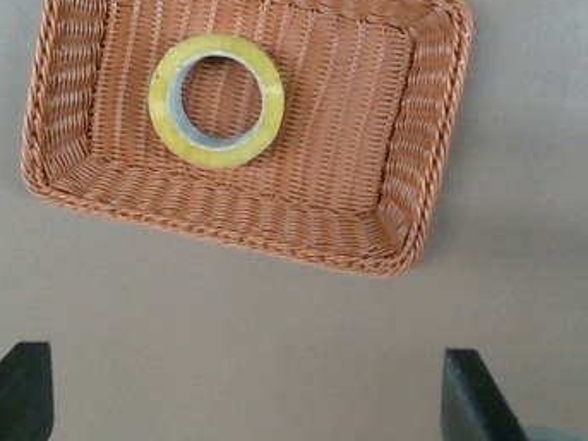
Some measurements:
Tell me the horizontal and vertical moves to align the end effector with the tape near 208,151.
6.0 centimetres to the left, then 1.1 centimetres up
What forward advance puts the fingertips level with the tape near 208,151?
39.7 centimetres
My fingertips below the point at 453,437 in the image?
no
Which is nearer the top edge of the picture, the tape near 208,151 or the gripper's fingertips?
the tape near 208,151
